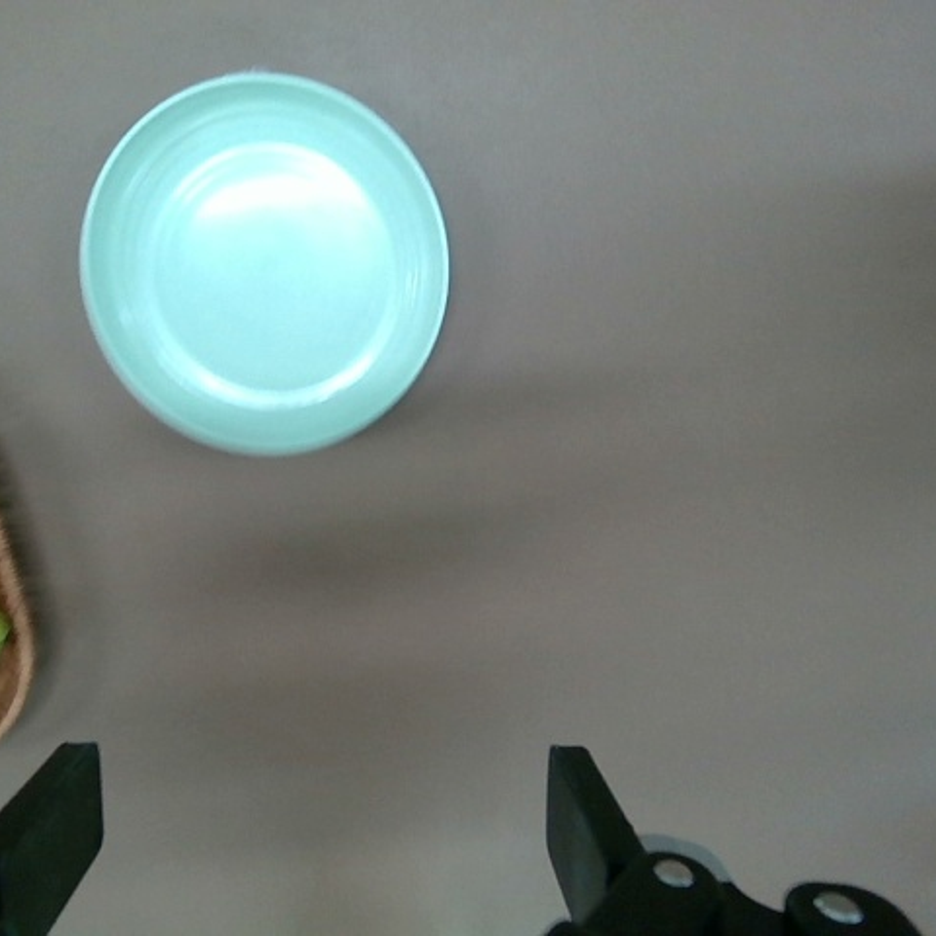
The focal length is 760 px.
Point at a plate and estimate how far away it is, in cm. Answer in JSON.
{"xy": [264, 258], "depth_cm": 42.2}
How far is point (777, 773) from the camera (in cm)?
52.9
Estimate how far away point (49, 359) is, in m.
0.441
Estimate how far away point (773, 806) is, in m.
0.535
